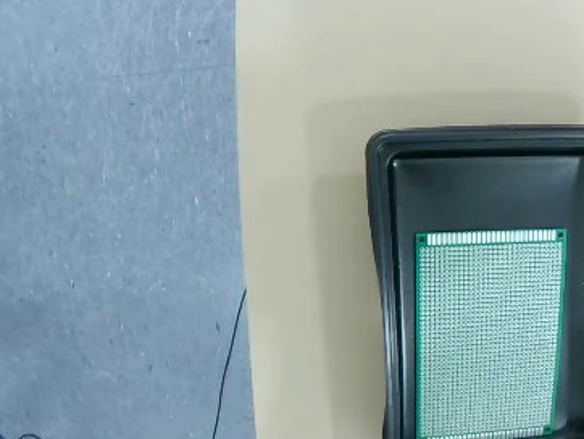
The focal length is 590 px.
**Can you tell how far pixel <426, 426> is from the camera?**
Around 29 cm.

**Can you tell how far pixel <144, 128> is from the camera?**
Around 119 cm.

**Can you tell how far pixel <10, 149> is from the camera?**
Around 121 cm.

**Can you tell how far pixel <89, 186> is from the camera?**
Around 122 cm.

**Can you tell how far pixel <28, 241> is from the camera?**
Around 124 cm.

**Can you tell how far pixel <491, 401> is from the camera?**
Around 28 cm.

